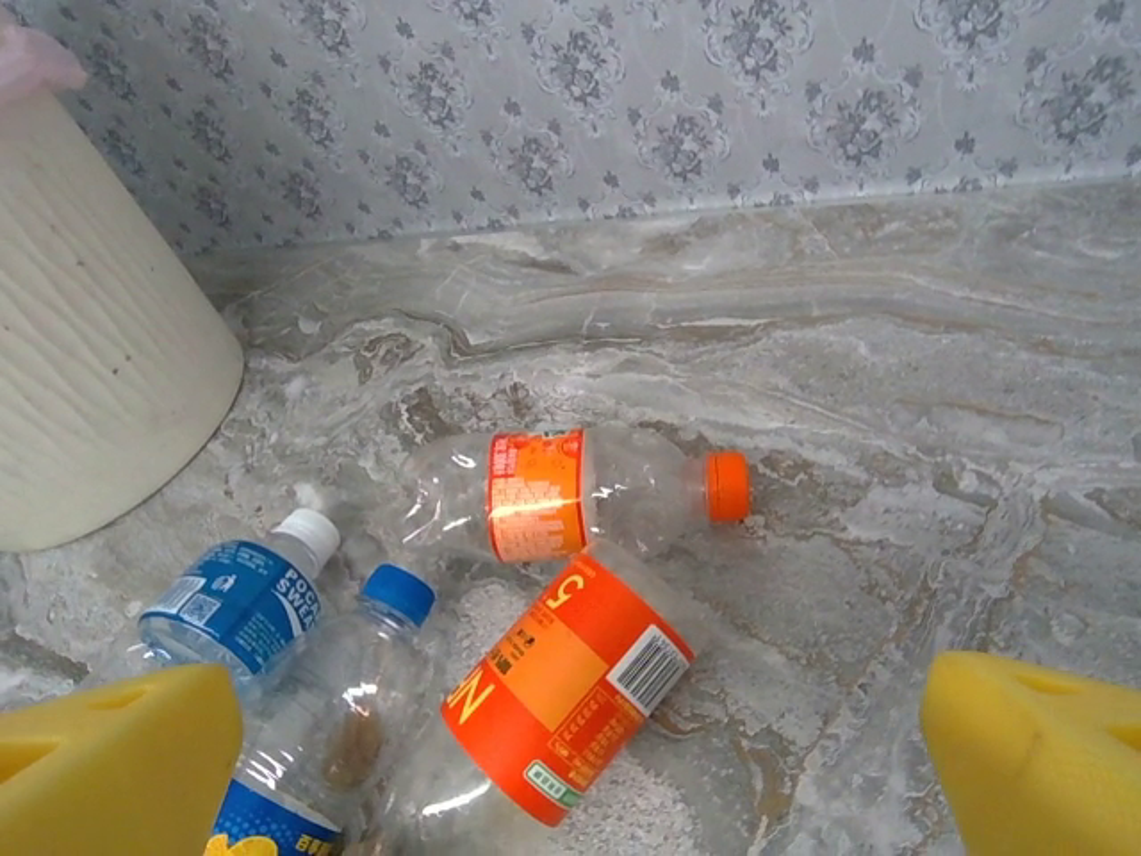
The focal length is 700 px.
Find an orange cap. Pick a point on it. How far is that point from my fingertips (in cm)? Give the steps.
Where the fingertips would meet: pixel (580, 692), depth ≈ 9.3 cm
Orange cap: pixel (726, 468), depth ≈ 29.7 cm
Forward = object depth - fingertip depth = 29.7 - 9.3 = 20.4 cm
Right of the fingertips ≈ 6.4 cm
Down from the fingertips ≈ -1.9 cm
Distance = √(forward² + right² + down²) = √(20.4² + 6.4² + (-1.9)²) = 21.5 cm
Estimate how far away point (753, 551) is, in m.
0.305
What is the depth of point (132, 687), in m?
0.083
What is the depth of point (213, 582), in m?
0.295
